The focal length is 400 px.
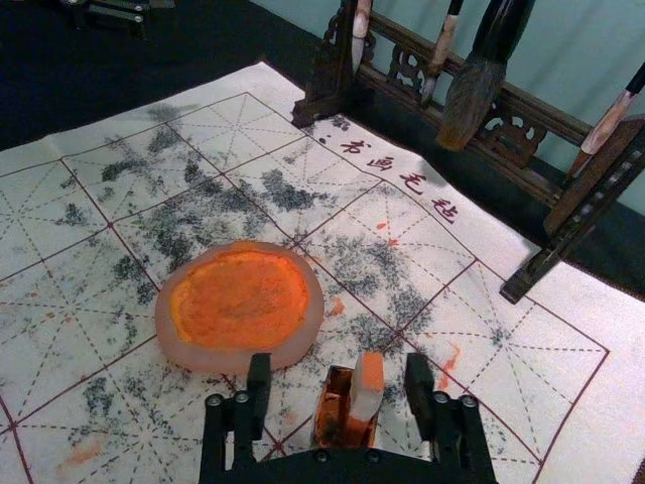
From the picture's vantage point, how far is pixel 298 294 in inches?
9.74

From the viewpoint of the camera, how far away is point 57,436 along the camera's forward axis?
20.4 centimetres

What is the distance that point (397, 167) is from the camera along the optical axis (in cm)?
35.0

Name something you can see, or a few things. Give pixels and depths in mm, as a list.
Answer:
- small orange-stained holder (329,413): 179 mm

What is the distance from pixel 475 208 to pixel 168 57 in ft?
1.250

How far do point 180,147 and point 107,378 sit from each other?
8.34 inches

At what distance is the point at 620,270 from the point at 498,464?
0.608 ft

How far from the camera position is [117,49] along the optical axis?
1.515ft

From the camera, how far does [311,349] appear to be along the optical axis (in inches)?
9.63

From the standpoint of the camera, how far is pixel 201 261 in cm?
26.0

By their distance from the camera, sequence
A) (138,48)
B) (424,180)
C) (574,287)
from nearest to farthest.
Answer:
(574,287) < (424,180) < (138,48)

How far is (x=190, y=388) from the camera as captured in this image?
224 millimetres

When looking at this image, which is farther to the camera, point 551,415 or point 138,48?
point 138,48

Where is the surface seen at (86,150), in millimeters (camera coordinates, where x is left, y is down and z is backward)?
(207, -81, -348)

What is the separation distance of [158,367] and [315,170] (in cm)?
20.2

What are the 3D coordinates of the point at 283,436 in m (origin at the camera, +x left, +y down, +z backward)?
(0.020, 0.104, -0.211)

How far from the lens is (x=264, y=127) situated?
0.387 metres

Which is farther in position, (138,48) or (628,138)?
(138,48)
